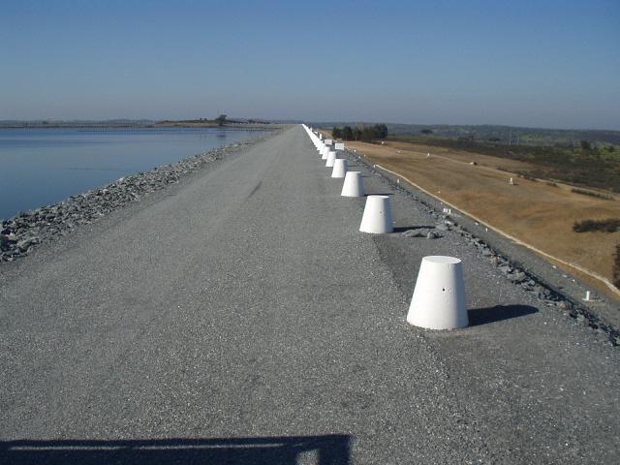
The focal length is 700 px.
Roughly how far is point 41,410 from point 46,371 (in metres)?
0.79

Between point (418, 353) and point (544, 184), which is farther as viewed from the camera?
point (544, 184)

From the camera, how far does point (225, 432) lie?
4523 millimetres

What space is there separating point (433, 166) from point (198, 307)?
3153cm

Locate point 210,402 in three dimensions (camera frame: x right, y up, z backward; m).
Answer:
(-0.71, -1.21, -4.97)

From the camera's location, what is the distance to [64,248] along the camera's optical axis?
11.2 meters

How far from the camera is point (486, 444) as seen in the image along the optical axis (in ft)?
14.1

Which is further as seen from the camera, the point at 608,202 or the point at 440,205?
the point at 608,202

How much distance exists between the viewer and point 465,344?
611 centimetres

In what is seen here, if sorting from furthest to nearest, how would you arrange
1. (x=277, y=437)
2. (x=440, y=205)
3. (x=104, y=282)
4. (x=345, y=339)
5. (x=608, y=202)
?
(x=608, y=202), (x=440, y=205), (x=104, y=282), (x=345, y=339), (x=277, y=437)

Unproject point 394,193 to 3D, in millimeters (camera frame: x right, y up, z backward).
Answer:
(2237, 1036, -18422)

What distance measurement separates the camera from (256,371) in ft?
18.1

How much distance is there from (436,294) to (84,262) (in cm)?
563

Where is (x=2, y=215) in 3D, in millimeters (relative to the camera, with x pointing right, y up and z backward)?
(-10652, 587, -24172)

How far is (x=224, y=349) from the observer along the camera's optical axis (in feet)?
19.9

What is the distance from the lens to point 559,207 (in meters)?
23.1

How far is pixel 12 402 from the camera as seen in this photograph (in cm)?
508

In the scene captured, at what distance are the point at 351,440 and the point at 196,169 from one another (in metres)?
27.1

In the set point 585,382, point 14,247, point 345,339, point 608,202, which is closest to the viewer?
point 585,382

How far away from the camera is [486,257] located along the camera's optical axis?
33.5 ft

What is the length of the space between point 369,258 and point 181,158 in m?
43.4

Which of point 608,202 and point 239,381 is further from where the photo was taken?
point 608,202

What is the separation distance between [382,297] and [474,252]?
3.22 metres
